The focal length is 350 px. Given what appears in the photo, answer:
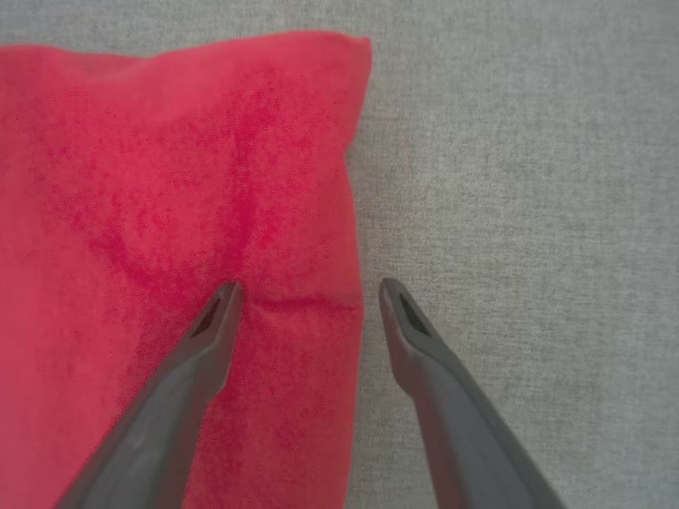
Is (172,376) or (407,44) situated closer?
(172,376)

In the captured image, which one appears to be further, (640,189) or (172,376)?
(640,189)

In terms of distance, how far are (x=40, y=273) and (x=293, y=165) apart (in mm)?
90

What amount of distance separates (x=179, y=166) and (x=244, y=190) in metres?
0.02

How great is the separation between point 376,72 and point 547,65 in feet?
0.20

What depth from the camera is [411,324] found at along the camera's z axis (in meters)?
0.10

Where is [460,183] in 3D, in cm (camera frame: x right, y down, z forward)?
(4.2, -2.5, 12.4)

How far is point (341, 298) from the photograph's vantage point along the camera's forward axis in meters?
0.12

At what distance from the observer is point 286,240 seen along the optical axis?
111 millimetres

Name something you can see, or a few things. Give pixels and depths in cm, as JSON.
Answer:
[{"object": "garment", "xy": [82, 247], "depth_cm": 11.3}]

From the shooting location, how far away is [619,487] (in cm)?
11.6

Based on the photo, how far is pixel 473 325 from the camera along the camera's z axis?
12.0 cm

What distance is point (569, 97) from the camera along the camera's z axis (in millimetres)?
128

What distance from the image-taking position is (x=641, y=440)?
117mm

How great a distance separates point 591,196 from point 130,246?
16.0 centimetres

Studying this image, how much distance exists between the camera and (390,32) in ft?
0.43

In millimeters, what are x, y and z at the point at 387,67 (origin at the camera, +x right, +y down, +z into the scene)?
(17, -67, 130)

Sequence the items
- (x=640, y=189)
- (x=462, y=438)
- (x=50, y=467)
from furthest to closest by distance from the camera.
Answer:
1. (x=640, y=189)
2. (x=50, y=467)
3. (x=462, y=438)
